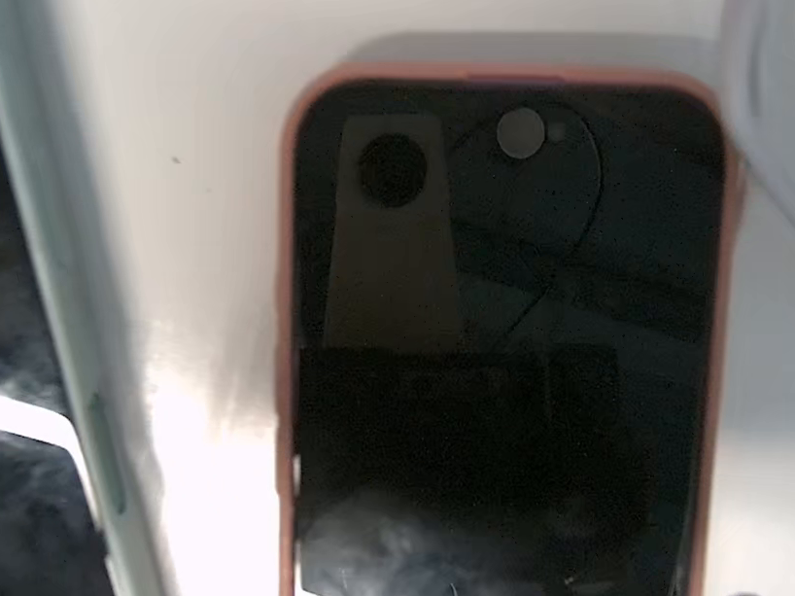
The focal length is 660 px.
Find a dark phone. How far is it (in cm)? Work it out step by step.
Pixel: (510, 223)
Edge pixels: (284, 444), (706, 448)
Apparent size = sqrt((706 - 284)**2 + (448 - 444)**2) = 422 px
True size ~ 7.5 cm
Depth = focal length * true size / apparent size = 660 * 7.5 / 422 = 11.7 cm
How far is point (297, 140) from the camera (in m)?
0.107
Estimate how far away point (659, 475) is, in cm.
11.6
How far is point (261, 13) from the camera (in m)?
0.111
